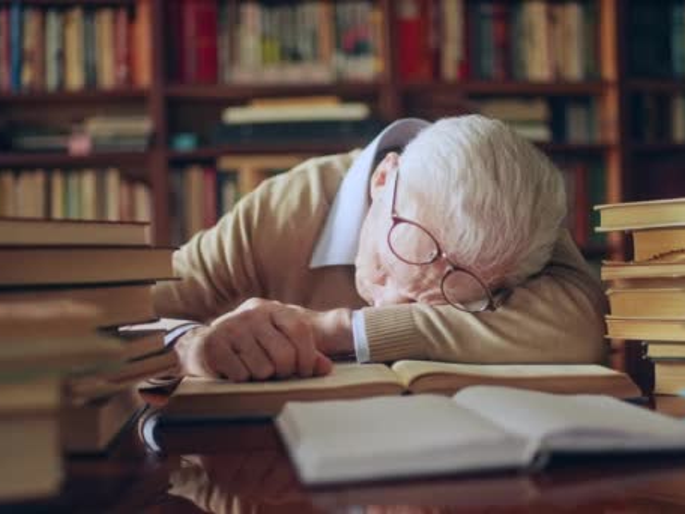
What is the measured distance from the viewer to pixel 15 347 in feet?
1.48

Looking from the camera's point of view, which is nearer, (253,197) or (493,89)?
(253,197)

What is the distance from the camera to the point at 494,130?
3.79 ft

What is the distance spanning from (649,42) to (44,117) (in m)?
2.29

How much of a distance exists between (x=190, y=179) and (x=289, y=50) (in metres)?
0.57

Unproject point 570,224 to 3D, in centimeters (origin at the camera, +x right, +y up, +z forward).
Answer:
(84, 12, 312)

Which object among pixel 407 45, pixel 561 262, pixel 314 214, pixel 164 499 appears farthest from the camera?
pixel 407 45

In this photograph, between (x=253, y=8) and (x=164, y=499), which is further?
(x=253, y=8)

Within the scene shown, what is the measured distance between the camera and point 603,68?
312 cm

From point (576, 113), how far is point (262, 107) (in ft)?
3.79

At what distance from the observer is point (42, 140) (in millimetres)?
3077

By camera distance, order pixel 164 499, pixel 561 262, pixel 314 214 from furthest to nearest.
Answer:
1. pixel 314 214
2. pixel 561 262
3. pixel 164 499

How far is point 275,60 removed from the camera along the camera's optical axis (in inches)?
120

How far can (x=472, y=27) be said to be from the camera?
3078 millimetres

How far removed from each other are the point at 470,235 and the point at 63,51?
2398mm

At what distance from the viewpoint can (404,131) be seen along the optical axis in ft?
5.00

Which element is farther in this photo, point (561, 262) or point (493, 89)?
point (493, 89)

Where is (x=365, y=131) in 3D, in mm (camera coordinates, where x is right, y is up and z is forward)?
(81, 435, 2984)

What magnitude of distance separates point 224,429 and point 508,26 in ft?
8.67

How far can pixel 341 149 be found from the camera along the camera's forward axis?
9.84 feet

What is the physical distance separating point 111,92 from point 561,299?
2324mm

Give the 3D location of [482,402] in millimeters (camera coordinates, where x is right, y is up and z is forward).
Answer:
(107, -111, 653)

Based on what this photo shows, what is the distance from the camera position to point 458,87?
3.04 metres
